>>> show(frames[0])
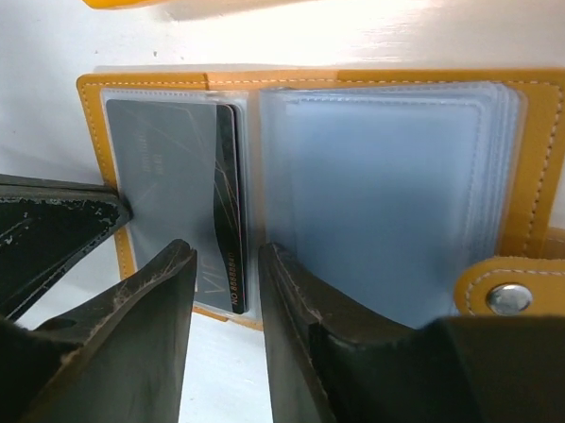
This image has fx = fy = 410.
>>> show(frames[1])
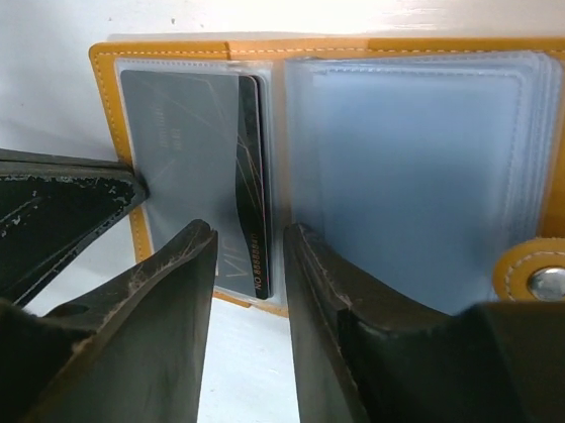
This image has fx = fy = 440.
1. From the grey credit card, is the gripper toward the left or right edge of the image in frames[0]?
Right
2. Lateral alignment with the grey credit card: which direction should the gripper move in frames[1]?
Left
